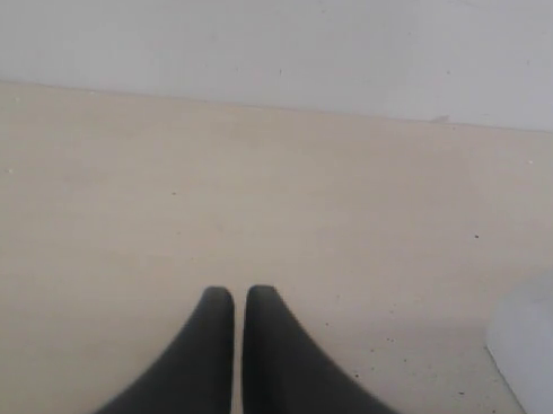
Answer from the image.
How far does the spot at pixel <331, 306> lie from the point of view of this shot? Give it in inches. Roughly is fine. 16 in.
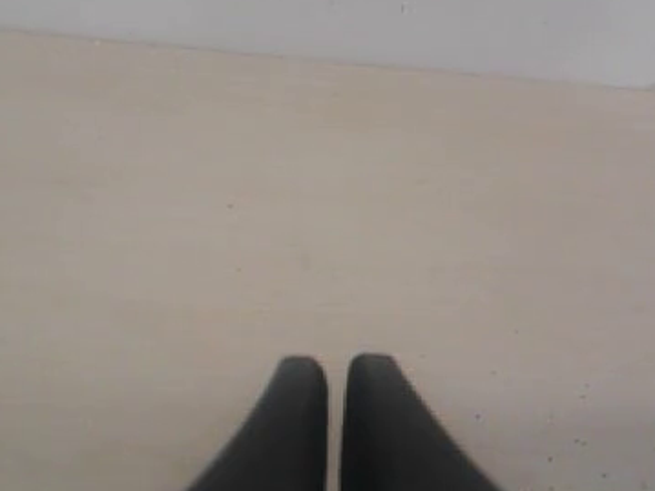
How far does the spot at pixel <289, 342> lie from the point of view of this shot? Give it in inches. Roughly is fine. 17 in.
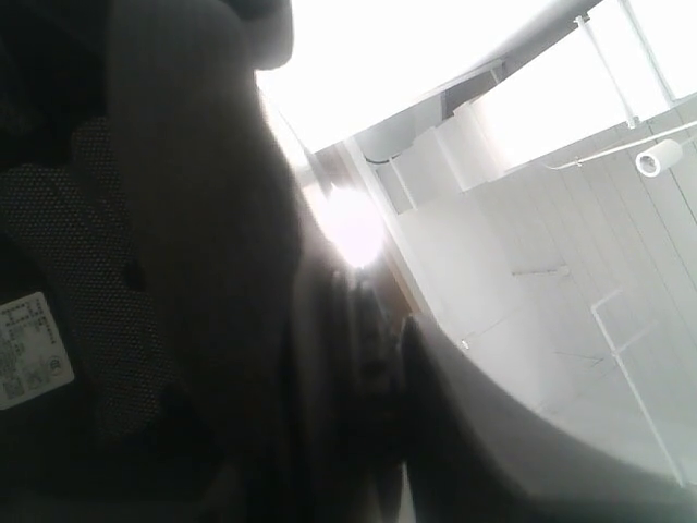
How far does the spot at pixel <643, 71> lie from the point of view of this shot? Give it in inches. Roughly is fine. 93 in.
